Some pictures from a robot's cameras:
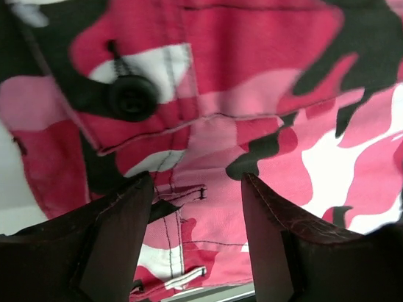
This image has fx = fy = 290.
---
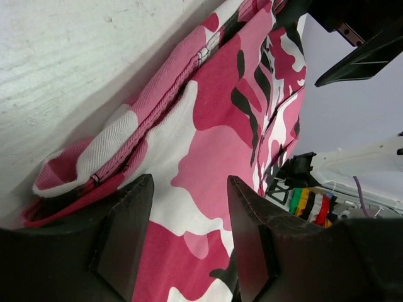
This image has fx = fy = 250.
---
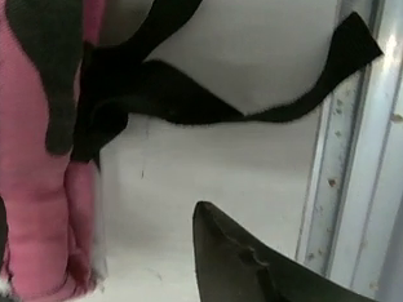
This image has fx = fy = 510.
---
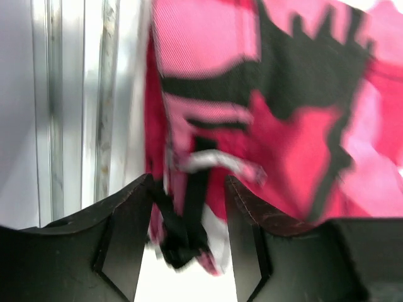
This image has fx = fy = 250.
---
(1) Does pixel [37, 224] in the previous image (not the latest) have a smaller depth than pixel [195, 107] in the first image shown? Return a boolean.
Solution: false
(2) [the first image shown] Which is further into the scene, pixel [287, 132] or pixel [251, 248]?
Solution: pixel [287, 132]
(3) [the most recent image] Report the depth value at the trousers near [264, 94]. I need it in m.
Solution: 0.135 metres
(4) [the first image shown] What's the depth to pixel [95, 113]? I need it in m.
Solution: 0.111 metres
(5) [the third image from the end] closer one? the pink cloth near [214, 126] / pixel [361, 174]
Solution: the pink cloth near [214, 126]
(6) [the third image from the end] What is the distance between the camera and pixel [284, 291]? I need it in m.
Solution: 0.060 metres
